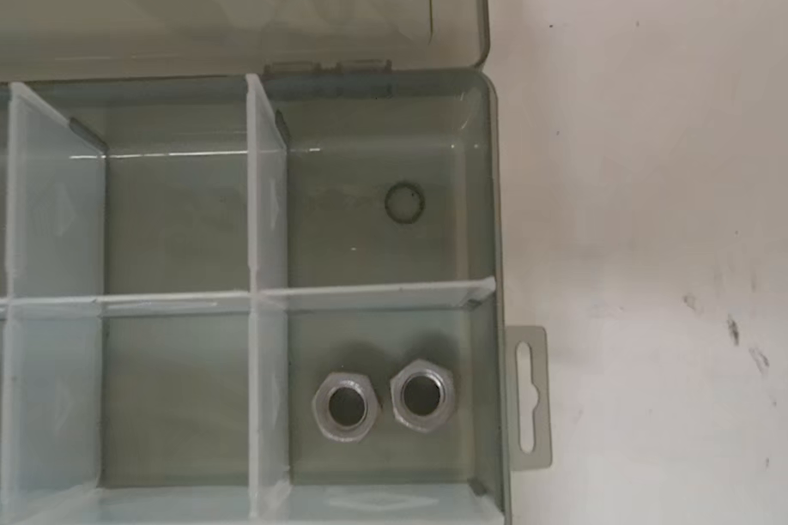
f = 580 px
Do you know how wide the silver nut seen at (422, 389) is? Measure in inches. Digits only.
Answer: 0.9
